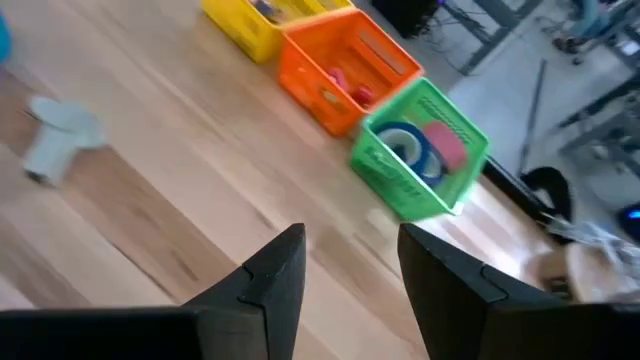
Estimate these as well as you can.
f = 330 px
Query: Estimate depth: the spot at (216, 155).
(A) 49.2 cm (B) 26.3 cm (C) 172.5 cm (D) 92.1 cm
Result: B
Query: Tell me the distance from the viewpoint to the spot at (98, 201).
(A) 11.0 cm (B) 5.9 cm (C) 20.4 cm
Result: C
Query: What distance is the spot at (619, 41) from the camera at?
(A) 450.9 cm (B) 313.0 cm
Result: B
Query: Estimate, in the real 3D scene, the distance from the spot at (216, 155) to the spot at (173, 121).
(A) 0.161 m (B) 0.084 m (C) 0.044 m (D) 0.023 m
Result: C
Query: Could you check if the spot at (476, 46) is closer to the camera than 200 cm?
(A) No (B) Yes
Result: A
